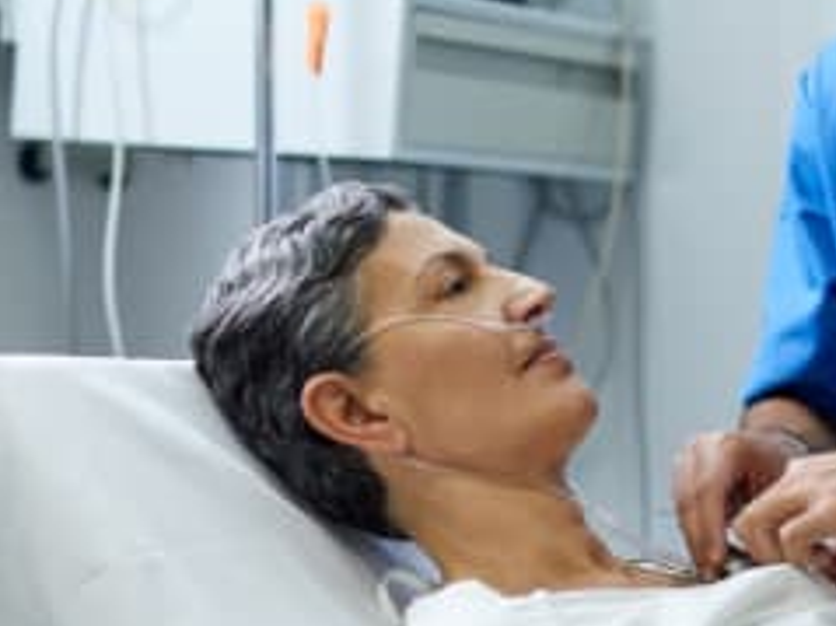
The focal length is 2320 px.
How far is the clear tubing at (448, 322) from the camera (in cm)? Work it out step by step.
Edges: (371, 325), (550, 323)
Real size ~ 14.4 cm
Apparent size = sqrt((550 - 371)**2 + (325 - 323)**2) = 179 px
Distance from the camera = focal length * real size / apparent size = 2320 * 14.4 / 179 = 186.6 cm
